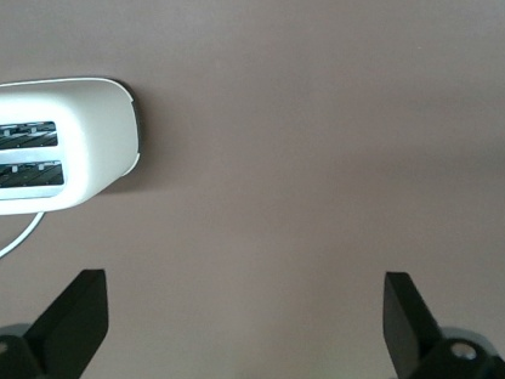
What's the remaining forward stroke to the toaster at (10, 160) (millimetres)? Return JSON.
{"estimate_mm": 340}
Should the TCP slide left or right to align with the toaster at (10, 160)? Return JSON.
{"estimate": "left"}
